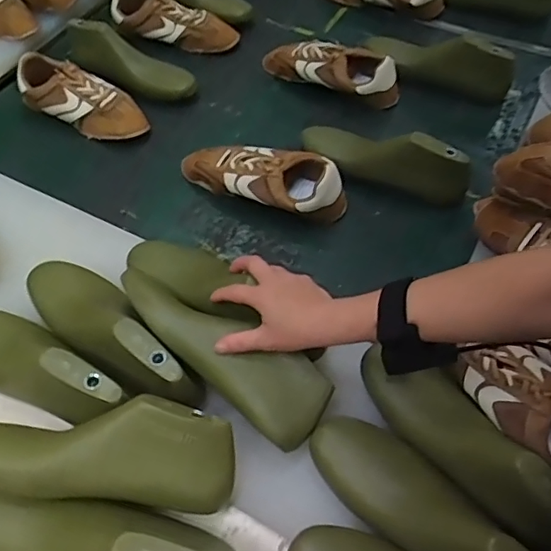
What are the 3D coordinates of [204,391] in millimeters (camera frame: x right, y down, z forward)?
(-75, 123, 573)

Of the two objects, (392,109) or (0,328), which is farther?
(392,109)

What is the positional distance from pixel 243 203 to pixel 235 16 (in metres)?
0.503

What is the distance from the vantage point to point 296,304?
520mm

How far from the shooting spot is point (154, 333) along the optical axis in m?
0.544

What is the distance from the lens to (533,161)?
57.3cm

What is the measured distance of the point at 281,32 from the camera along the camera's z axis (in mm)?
1081

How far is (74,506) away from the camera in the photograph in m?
0.481

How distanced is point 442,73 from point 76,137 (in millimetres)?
647

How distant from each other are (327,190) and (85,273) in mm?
337

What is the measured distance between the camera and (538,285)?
1.324 ft

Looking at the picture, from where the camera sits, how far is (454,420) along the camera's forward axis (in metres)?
0.529

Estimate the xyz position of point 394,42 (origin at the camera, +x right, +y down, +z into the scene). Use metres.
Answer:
(0.216, -0.424, 0.982)

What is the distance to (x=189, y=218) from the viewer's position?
803 mm

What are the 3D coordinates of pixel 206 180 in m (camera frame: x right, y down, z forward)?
(-0.104, -0.143, 0.811)

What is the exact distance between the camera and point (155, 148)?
897 millimetres

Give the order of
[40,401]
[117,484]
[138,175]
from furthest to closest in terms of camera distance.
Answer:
1. [138,175]
2. [40,401]
3. [117,484]

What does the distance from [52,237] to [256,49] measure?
570 millimetres

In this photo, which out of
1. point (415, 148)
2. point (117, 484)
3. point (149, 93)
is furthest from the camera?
point (149, 93)

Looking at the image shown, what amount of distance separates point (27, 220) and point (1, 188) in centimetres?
7.4

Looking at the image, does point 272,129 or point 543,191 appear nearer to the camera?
point 543,191

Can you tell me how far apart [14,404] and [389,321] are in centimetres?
40.7

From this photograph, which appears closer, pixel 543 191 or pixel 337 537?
pixel 337 537
